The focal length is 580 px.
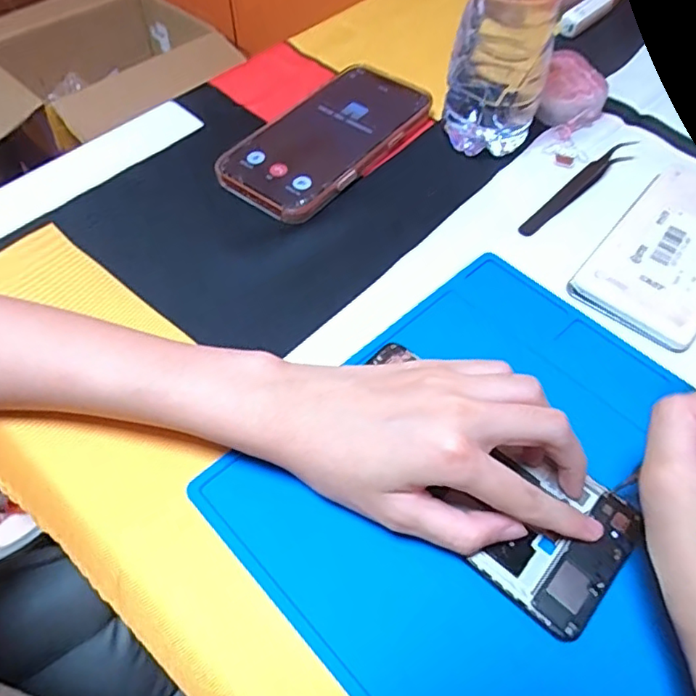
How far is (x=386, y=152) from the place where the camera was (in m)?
0.420

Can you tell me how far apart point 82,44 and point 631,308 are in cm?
97.8

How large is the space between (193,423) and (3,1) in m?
1.161

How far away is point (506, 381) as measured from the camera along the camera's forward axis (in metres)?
0.255

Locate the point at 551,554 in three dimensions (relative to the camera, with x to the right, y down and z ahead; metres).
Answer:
(0.090, 0.091, 0.257)

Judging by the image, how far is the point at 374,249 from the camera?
0.359 m

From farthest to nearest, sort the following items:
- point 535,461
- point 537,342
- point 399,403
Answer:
point 537,342 → point 535,461 → point 399,403

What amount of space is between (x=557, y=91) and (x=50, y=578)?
0.517 m

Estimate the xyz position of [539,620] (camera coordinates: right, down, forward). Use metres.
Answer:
(0.079, 0.113, 0.240)

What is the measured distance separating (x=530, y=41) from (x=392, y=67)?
17.3 cm

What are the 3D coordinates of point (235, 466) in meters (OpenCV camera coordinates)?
(-0.054, 0.057, 0.278)

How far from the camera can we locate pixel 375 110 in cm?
43.5

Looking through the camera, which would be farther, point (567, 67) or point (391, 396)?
point (567, 67)

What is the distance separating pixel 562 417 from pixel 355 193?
220mm

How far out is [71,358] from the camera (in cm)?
25.8

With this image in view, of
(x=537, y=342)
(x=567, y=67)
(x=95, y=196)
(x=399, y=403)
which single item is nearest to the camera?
(x=399, y=403)

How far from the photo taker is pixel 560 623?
0.780ft

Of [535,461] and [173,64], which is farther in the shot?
[173,64]

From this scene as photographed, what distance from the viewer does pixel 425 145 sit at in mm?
434

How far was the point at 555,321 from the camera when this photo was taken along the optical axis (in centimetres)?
33.5

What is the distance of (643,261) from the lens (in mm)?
348

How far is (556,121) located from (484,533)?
0.330 m

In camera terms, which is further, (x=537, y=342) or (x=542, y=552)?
(x=537, y=342)
